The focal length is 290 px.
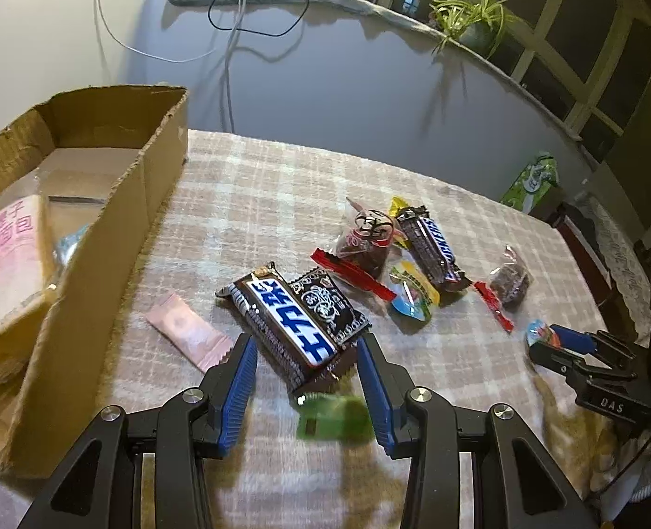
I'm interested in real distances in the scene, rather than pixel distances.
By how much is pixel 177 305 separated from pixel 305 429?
84mm

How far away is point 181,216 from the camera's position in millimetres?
161

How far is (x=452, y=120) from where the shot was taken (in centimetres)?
58.7

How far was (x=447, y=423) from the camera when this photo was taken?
63mm

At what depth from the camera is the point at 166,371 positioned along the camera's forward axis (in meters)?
0.107

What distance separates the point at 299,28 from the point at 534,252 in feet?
1.776

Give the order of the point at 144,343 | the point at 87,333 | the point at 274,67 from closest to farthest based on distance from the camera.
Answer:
the point at 87,333, the point at 144,343, the point at 274,67

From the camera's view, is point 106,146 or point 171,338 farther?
point 106,146

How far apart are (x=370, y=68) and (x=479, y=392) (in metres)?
0.591

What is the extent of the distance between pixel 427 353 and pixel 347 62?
559 mm

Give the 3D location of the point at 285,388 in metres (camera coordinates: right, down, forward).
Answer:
(-0.018, 0.057, 0.122)

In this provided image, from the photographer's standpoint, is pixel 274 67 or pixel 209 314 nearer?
pixel 209 314

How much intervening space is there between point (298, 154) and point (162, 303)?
0.578 ft

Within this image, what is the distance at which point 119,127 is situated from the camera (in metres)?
0.169

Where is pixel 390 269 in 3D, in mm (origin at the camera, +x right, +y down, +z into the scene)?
(39, 3, 168)

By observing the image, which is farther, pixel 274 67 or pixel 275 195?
pixel 274 67

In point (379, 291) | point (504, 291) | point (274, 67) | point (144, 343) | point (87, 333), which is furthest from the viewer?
point (274, 67)

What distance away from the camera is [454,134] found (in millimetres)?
616

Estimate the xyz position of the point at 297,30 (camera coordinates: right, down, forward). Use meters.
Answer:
(-0.045, -0.447, 0.408)

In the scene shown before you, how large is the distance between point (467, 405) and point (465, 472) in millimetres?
43

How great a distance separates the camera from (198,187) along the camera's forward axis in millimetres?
181

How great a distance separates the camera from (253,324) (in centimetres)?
12.6

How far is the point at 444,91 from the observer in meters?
0.526
